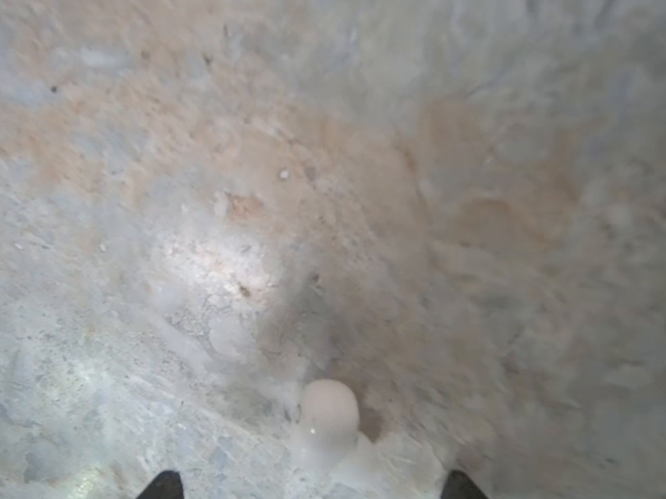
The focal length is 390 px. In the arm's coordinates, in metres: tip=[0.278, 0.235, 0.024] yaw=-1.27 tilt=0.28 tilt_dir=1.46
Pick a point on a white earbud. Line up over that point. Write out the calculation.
White earbud: at (328, 409)
Spot straight below the gripper: (319, 453)
Offset right in the picture ≈ 0.003 m
Offset up in the picture ≈ 0.015 m
Picture right, in the arm's axes = (cos(yaw), sin(yaw)) = (cos(-1.27), sin(-1.27)) = (0.296, -0.955)
Picture up, in the arm's axes = (-sin(yaw), cos(yaw)) = (0.955, 0.296)
Move = offset right × picture right + offset up × picture up = 0.003 × (0.296, -0.955) + 0.015 × (0.955, 0.296) = (0.015, 0.002) m
Target = tip + move = (0.278, 0.235) + (0.015, 0.002) = (0.293, 0.237) m
Length of the move = √(0.015² + 0.002²) = 0.015 m
Lined up to begin with (within 0.02 m)? 0.015 < 0.02, so yes
